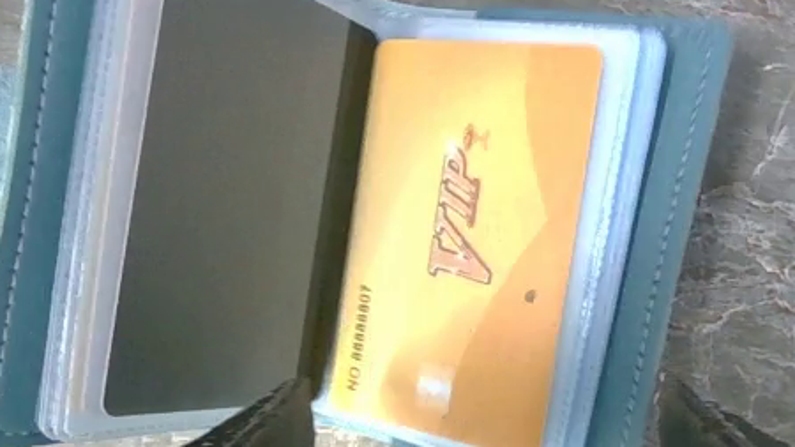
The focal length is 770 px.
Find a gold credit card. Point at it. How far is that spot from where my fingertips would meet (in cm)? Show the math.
Where the fingertips would meet: pixel (486, 394), depth: about 15.0 cm
Gold credit card: pixel (479, 106), depth: about 15.8 cm
Ahead = object depth - fingertip depth = 15.8 - 15.0 = 0.8 cm
Right of the fingertips: about -0.1 cm
Down from the fingertips: about -5.8 cm
Straight-line distance = sqrt(ahead^2 + right^2 + down^2) = sqrt(0.8^2 + (-0.1)^2 + (-5.8)^2) = 5.9 cm
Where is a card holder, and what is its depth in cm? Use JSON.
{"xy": [43, 262], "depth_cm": 12.1}
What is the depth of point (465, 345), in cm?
16.2
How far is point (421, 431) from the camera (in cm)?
16.7
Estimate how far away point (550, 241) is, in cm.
15.4
